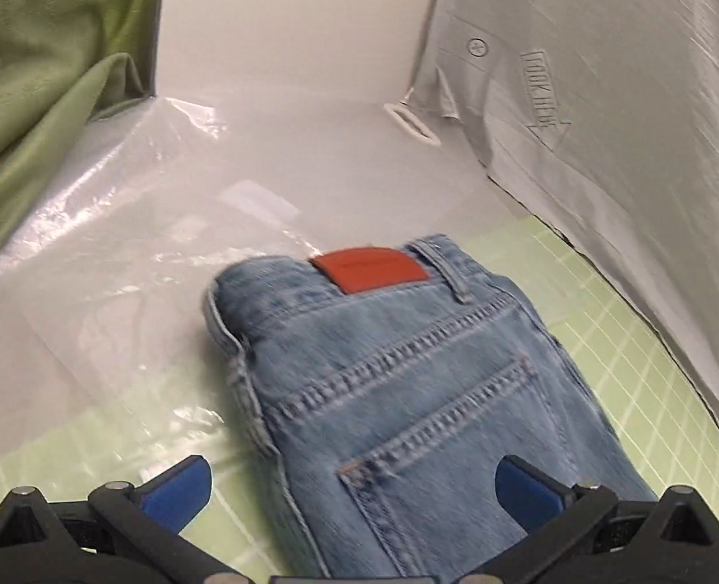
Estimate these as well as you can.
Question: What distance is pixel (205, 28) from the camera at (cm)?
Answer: 34.3 centimetres

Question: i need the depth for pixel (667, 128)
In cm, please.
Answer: 38.4 centimetres

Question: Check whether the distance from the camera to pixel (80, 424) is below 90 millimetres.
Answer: no

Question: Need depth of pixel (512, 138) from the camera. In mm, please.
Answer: 531 millimetres

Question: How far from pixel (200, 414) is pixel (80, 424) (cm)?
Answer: 6.0 centimetres

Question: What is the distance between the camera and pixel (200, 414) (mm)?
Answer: 191 millimetres

